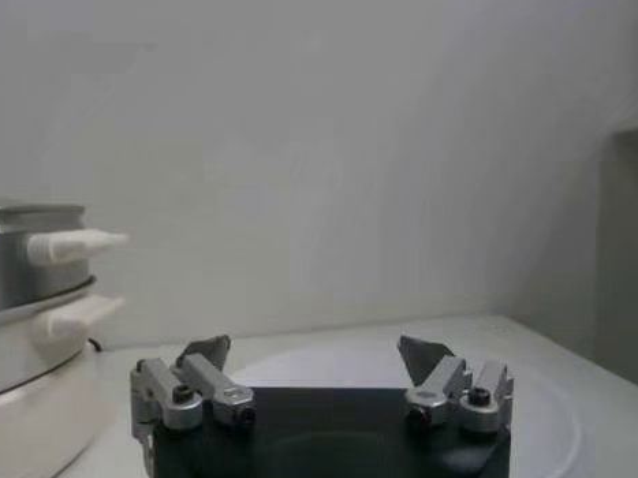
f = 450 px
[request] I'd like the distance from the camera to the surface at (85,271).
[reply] 398 mm
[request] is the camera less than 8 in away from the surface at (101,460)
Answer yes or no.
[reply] no
